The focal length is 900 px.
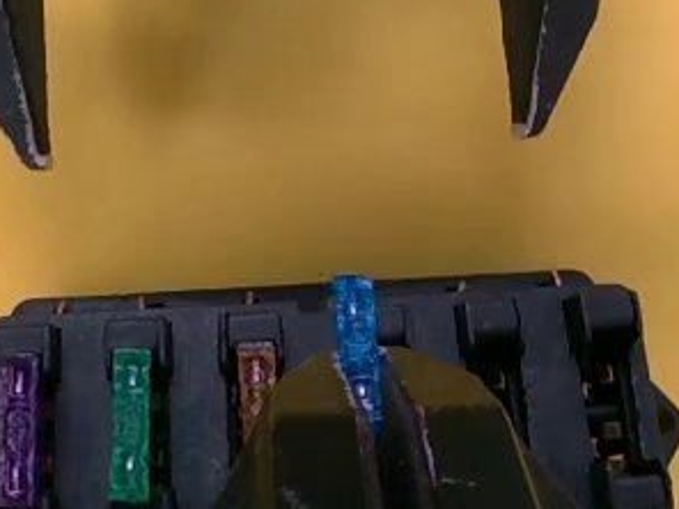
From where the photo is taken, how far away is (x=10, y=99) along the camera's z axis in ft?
0.401

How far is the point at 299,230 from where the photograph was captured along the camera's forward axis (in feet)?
0.496

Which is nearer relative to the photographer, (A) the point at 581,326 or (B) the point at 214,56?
(A) the point at 581,326

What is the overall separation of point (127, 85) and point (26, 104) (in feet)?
0.116

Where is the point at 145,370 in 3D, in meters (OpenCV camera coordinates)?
(-0.024, 0.014, 0.110)

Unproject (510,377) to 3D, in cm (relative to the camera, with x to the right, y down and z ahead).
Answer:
(2.3, 1.6, 12.1)

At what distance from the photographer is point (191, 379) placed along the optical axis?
117 millimetres

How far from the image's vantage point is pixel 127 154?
15.3 cm

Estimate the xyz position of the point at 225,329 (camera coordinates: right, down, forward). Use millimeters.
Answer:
(-15, 10, 116)

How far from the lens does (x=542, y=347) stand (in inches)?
4.72

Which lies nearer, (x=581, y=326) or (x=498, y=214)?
(x=581, y=326)

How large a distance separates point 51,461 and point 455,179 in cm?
8.2

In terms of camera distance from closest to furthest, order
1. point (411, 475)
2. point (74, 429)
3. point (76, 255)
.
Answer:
point (411, 475)
point (74, 429)
point (76, 255)

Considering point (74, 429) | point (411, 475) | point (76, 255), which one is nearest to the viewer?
point (411, 475)

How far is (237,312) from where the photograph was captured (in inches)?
4.61

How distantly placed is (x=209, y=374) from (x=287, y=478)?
0.050m

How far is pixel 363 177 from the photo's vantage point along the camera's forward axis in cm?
15.5

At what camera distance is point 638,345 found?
0.121 m

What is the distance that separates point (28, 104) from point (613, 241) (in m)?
0.096

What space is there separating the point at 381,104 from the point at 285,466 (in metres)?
0.101

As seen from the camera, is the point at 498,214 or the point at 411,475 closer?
the point at 411,475

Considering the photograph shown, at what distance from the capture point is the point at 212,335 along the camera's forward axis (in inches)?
4.66
